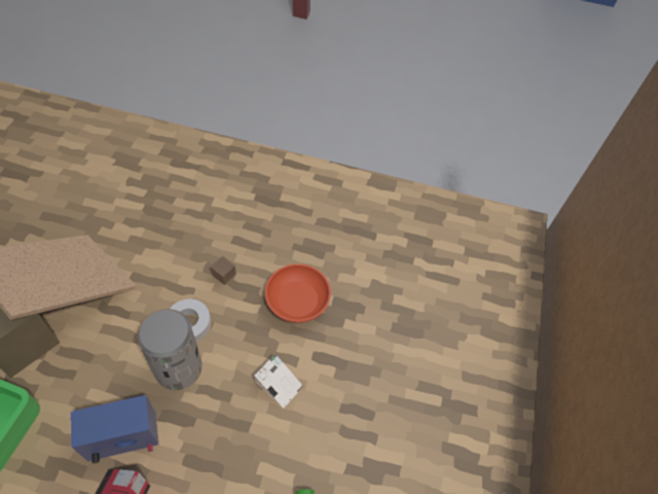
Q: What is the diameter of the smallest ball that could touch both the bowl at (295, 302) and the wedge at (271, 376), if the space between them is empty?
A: 2.3 in
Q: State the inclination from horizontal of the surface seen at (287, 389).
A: 32 degrees
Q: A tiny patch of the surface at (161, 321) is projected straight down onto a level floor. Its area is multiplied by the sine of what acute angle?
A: 90 degrees
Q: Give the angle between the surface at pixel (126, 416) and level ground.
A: 0 degrees
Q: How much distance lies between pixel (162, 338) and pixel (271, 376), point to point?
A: 6.5 in
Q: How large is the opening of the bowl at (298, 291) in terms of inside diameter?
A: 3.6 in
